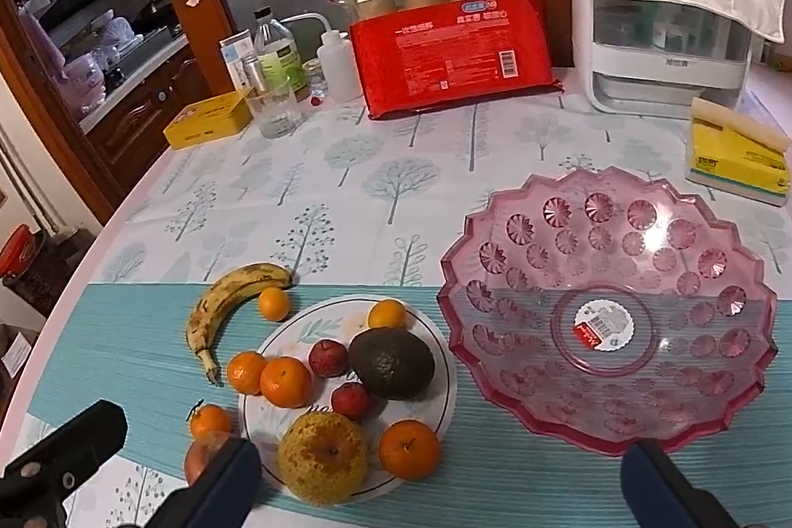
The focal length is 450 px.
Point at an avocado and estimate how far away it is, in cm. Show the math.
Position in the image: (393, 363)
Endpoints: (350, 363), (434, 363)
Size in the image = 434 − 350 = 84 px
Real size ≈ 6.7 cm
Depth = focal length × real size / size in the image = 450 × 6.7 / 84 = 35.9 cm
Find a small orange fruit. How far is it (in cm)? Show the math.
Position in the image: (287, 382)
Endpoints: (286, 356), (286, 408)
Size in the image = 408 − 356 = 52 px
Real size ≈ 4.4 cm
Depth = focal length × real size / size in the image = 450 × 4.4 / 52 = 38.1 cm
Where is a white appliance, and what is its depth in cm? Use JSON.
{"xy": [676, 7], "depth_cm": 41.2}
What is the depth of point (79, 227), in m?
1.248
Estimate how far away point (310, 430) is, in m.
0.299
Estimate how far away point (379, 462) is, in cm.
31.6
